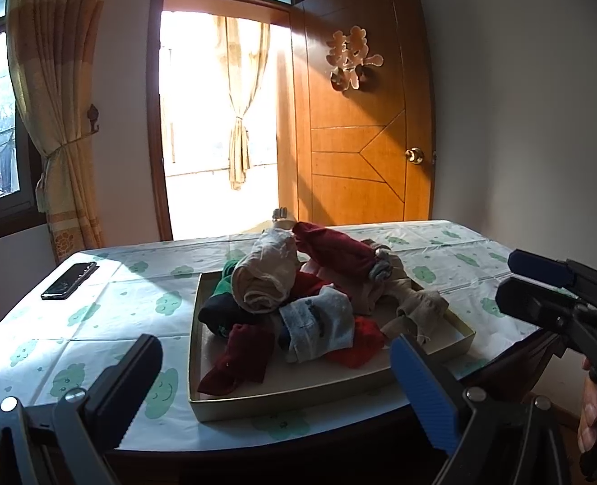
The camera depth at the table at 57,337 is 10.4 inches.
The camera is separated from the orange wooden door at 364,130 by 44.6 inches.
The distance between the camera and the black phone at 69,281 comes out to 16.3 inches.
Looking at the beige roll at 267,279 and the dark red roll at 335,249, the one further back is the dark red roll.
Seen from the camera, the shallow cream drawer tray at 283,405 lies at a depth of 8.1 inches.
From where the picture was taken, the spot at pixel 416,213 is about 41.9 inches away.
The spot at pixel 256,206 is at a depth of 127.9 inches.
